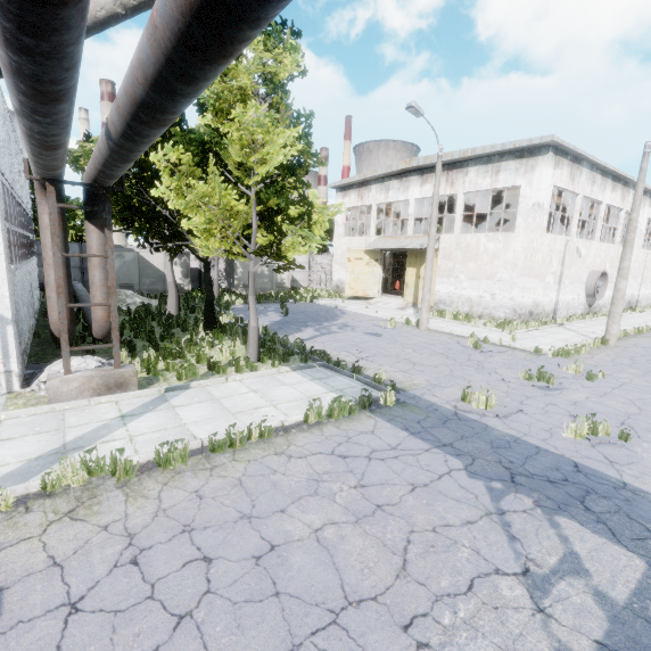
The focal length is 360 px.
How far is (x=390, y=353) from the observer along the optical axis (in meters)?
13.9

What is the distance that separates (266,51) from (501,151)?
1635 cm

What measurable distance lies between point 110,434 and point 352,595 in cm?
542

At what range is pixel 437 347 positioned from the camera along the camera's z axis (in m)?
15.2

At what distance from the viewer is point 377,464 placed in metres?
6.29

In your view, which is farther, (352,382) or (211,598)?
(352,382)

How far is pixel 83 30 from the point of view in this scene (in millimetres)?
2575

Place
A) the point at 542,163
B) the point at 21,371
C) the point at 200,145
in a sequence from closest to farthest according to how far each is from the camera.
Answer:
1. the point at 21,371
2. the point at 200,145
3. the point at 542,163

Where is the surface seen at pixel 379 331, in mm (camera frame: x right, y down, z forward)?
(2677, 324, 17990)

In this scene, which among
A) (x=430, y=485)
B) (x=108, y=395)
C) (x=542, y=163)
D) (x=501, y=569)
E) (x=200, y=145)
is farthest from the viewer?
(x=542, y=163)

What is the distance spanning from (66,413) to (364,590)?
708 centimetres

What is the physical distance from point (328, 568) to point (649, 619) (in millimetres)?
3316

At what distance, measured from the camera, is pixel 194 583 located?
3.89 m

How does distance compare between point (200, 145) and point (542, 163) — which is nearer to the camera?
point (200, 145)

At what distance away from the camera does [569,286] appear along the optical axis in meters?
23.8

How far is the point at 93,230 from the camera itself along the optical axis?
9.51 meters

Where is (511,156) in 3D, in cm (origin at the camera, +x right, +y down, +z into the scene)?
(1071, -971, 2095)

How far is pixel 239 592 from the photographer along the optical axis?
12.5 ft

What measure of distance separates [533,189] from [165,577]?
76.4ft

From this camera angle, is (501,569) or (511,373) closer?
(501,569)

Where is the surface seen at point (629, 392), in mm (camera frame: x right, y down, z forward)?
(8957, 1966, 10673)

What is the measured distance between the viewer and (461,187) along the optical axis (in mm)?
23646

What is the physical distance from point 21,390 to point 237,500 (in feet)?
23.2
